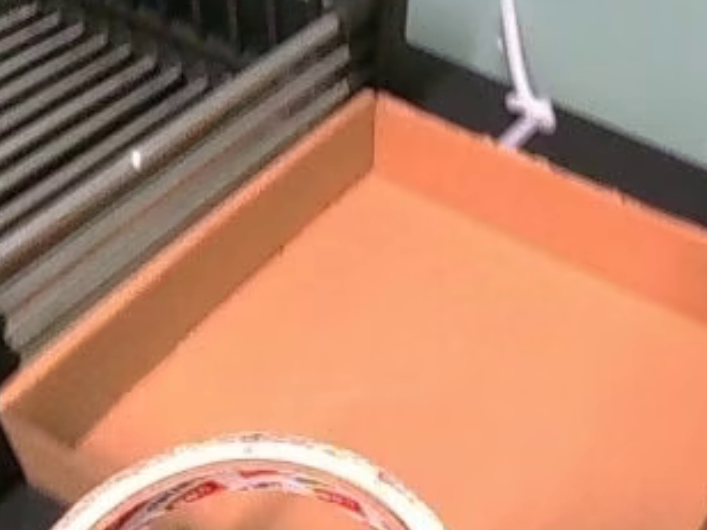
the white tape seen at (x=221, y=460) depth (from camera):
19 centimeters
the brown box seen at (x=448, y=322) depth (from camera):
34 centimeters
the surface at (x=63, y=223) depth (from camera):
27 centimeters
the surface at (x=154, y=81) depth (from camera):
43 centimeters
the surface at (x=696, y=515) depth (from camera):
28 centimeters
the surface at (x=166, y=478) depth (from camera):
19 centimeters
